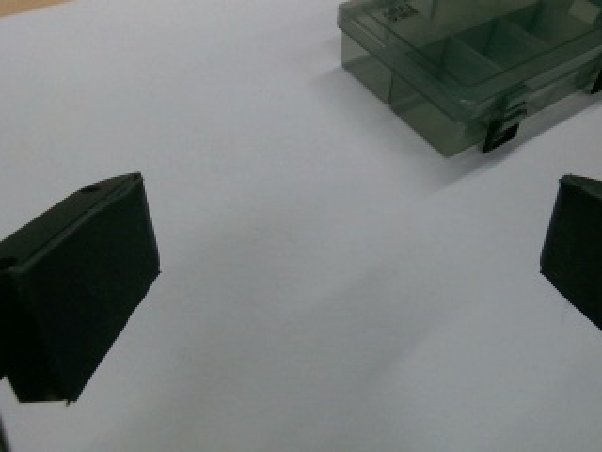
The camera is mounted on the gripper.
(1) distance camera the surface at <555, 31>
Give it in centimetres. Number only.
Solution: 29.9
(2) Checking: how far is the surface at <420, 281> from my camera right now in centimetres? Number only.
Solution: 21.3
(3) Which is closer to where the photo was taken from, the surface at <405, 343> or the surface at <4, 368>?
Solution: surface at <4, 368>
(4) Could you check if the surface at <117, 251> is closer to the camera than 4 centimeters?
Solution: no
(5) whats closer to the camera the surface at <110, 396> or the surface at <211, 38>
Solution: surface at <110, 396>
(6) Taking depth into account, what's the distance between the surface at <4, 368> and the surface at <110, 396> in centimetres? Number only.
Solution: 13.6
